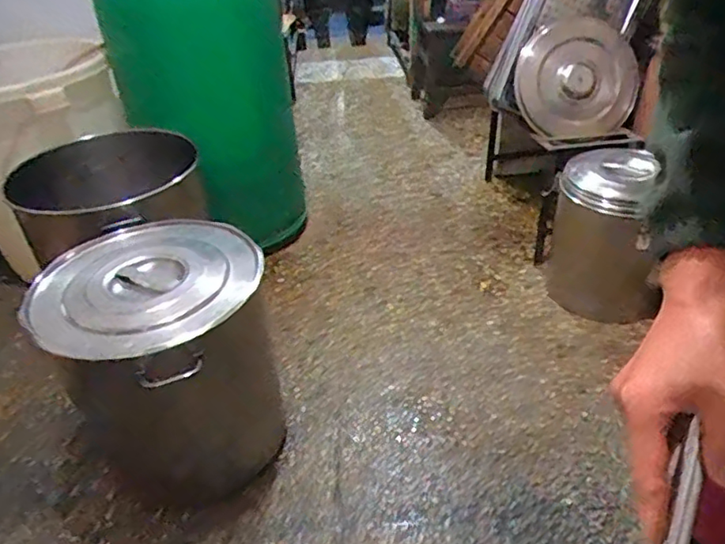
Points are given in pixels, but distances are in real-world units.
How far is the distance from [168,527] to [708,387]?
3.891ft

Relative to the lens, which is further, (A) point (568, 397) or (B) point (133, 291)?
(A) point (568, 397)

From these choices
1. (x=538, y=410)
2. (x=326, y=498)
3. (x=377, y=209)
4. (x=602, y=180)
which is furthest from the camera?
(x=377, y=209)

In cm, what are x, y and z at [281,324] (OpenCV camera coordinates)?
(-23.9, 15.6, 173.4)

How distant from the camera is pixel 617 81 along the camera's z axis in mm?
1884

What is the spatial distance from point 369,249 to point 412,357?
0.54 m

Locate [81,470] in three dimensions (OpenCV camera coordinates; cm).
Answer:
(-64.4, 45.3, 134.7)

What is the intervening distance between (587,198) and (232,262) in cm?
98.4

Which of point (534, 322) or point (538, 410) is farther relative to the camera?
point (534, 322)

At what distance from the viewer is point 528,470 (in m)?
1.29

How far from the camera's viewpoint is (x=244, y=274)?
118.3cm

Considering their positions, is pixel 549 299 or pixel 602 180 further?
pixel 549 299

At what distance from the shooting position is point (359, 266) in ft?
6.46

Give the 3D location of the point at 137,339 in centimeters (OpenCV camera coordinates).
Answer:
(-39.7, 11.9, 103.5)

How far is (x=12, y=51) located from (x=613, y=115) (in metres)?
1.79

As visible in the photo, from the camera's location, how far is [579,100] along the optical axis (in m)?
1.84

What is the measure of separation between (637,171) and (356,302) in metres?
0.89

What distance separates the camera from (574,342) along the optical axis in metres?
1.58

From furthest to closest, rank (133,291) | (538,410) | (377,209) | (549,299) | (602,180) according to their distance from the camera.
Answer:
(377,209) > (549,299) > (602,180) > (538,410) > (133,291)

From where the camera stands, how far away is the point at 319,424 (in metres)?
1.45

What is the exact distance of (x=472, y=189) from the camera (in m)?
2.36

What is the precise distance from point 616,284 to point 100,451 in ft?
4.67

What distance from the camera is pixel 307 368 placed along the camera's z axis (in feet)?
5.24
